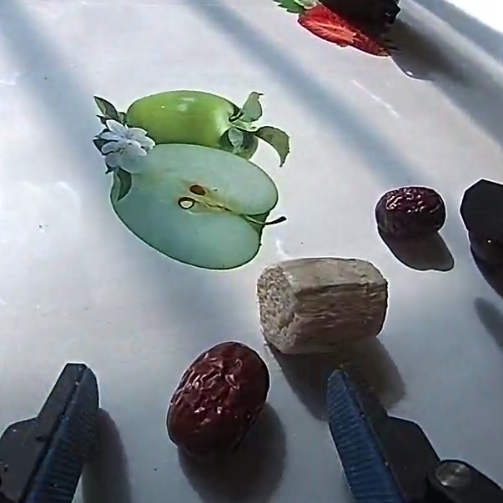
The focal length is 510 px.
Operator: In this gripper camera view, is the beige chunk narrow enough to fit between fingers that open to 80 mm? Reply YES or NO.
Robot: YES.
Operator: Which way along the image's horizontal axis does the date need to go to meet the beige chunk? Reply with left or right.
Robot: Right.
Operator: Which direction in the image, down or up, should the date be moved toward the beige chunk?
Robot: Up.
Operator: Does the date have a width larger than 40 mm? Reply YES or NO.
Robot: NO.
